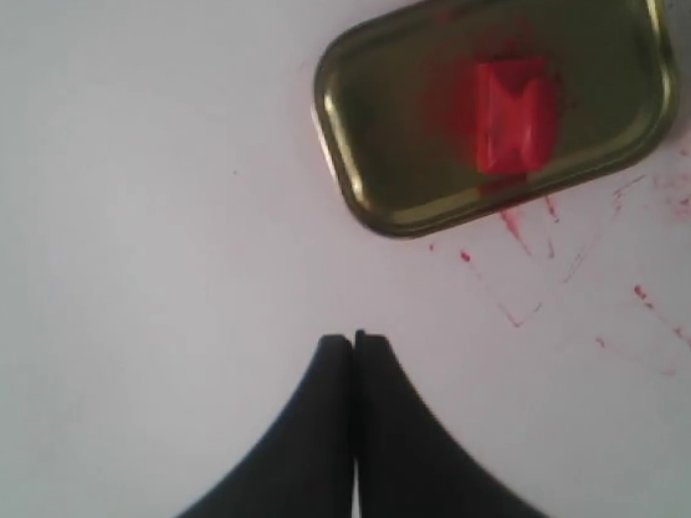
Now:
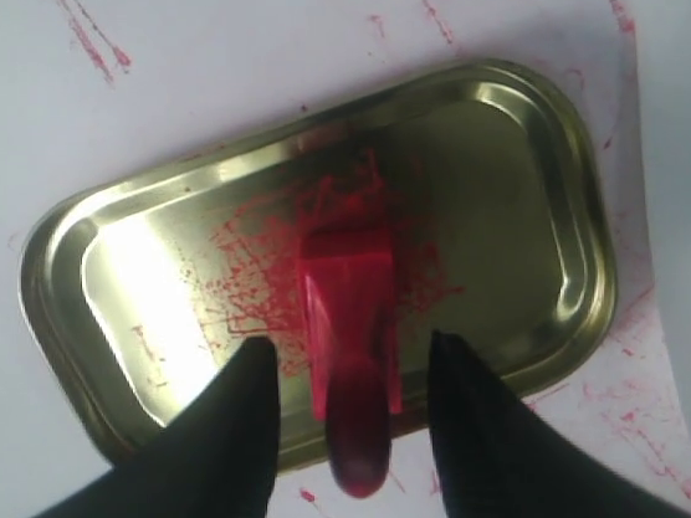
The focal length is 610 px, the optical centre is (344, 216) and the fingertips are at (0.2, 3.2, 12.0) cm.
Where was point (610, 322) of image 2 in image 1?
[672, 125]
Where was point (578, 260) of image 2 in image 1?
[652, 81]
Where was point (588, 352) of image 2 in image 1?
[658, 141]
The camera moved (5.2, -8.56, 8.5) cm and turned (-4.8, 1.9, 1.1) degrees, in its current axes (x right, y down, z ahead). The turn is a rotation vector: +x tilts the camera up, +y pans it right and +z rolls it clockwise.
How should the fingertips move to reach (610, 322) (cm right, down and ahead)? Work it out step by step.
Match in image 1: (672, 125)
Lens distortion: small
With the camera's turn undone = (672, 125) rotated by (4.8, -1.9, -1.1) degrees = (649, 68)
Parallax in y = 68 - 322 = -254 px
Pixels from centre = 68 - 216 = -148 px
Depth = (focal length * move down - pixels from centre * move ahead) / parallax = (610 * (-8.56) - (-148) * 8.5) / (-254) = (-5221.6 - (-1258)) / (-254) = -3963.6 / (-254) = 15.6 cm
Right of the camera = (x - centre x) * depth / focal length = (610 - 344) * 15.6 / 610 = 6.8 cm
Down from the camera = (y - centre y) * depth / focal length = (322 - 216) * 15.6 / 610 = 2.7 cm
From the fingertips = (right, down, depth) - fingertips = (6.8, 2.7, 15.6) - (0.2, 3.2, 12.0) = (6.6, -0.5, 3.6) cm
Between the fingers? no
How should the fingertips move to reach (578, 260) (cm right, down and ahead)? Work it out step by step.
Match in image 1: (652, 81)
Lens distortion: small
With the camera's turn undone = (652, 81) rotated by (4.8, -1.9, -1.1) degrees = (630, 23)
Parallax in y = 23 - 260 = -237 px
Pixels from centre = 23 - 216 = -193 px
Depth = (focal length * move down - pixels from centre * move ahead) / parallax = (610 * (-8.56) - (-193) * 8.5) / (-237) = (-5221.6 - (-1640.5)) / (-237) = -3581.1 / (-237) = 15.1 cm
Right of the camera = (x - centre x) * depth / focal length = (578 - 344) * 15.1 / 610 = 5.8 cm
Down from the camera = (y - centre y) * depth / focal length = (260 - 216) * 15.1 / 610 = 1.1 cm
From the fingertips = (right, down, depth) - fingertips = (5.8, 1.1, 15.1) - (0.2, 3.2, 12.0) = (5.6, -2.1, 3.1) cm
Between the fingers? no
